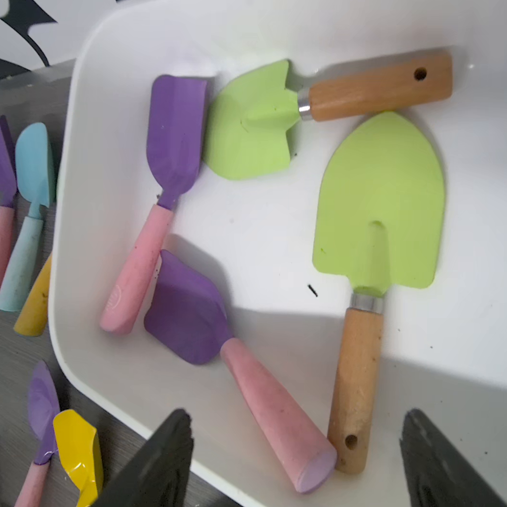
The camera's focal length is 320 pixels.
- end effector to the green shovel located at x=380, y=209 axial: 11.9 centimetres
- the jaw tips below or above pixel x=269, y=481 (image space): above
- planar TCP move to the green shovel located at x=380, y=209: right 4.6 centimetres, up 1.6 centimetres
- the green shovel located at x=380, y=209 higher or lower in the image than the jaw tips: higher
